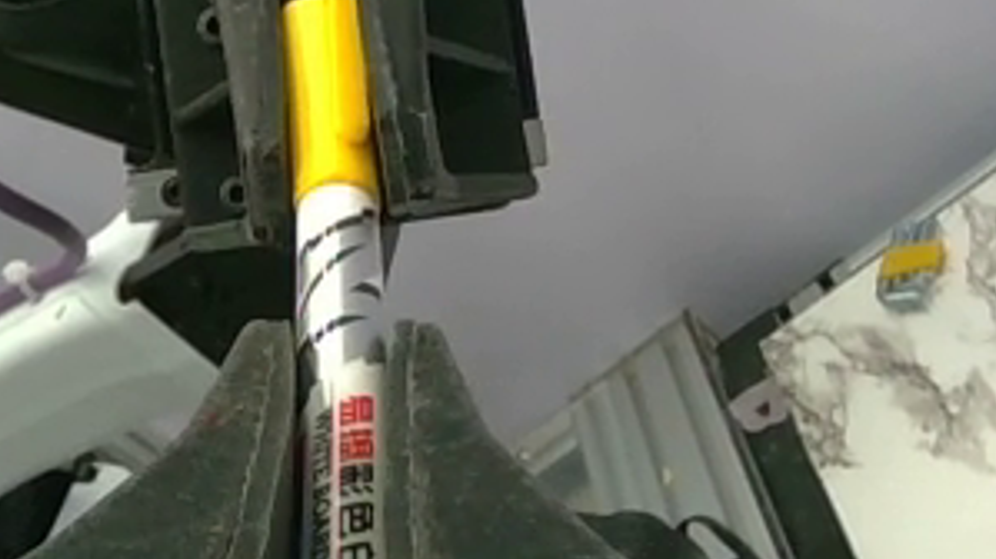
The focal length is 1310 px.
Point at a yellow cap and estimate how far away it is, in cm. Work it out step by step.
Location: (324, 64)
Edge pixels: (289, 96), (369, 89)
Span in the image = sqrt((369 - 289)^2 + (96 - 89)^2) = 80 px
Physical span: about 1.0 cm
Depth = focal length * physical span / span in the image = 1310 * 1.0 / 80 = 16.4 cm
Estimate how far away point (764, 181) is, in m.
0.754
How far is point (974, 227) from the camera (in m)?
0.671
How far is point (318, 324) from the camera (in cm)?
14.3
